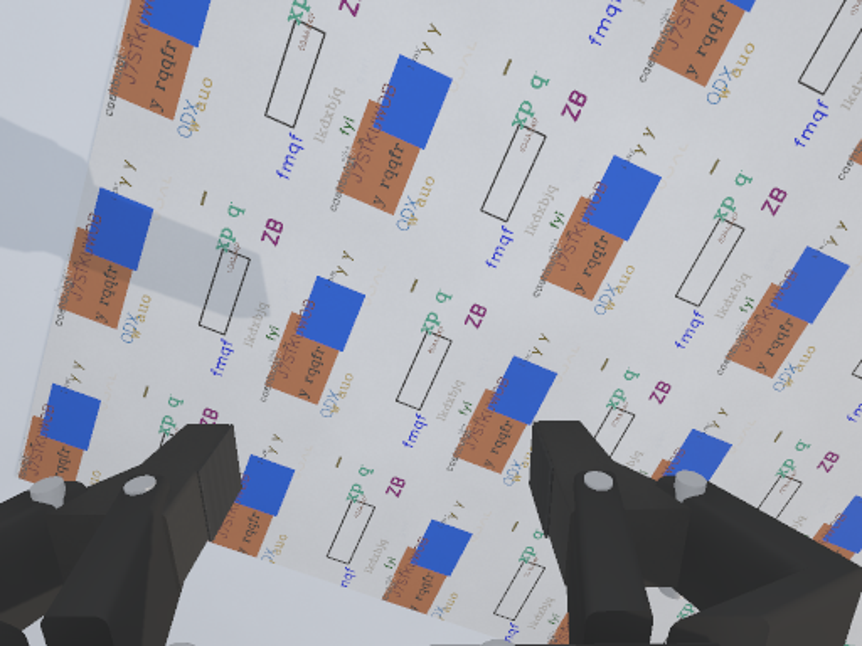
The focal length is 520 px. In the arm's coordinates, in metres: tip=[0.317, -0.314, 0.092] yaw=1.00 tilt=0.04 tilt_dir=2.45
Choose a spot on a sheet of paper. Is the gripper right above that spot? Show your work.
Sheet of paper: pixel (468, 275)
Going straight down, the gripper lands at: (393, 392)
Error right in the picture: about 0.021 m
Error up in the picture: about 0.032 m
Picture right, in the arm's axes = (cos(yaw), sin(yaw)) = (cos(1.00), sin(1.00)) = (0.540, 0.841)
Picture up, in the arm's axes = (-sin(yaw), cos(yaw)) = (-0.841, 0.540)
Move = error right * picture right + error up * picture up = 0.021 * (0.540, 0.841) + 0.032 * (-0.841, 0.540) = (-0.016, 0.035) m
Goal = tip + move = (0.317, -0.314) + (-0.016, 0.035) = (0.301, -0.279) m
Distance to move = sqrt((-0.016)^2 + 0.035^2) = 0.038 m
Lined up (within 0.02 m)? 0.038 >= 0.02, so no
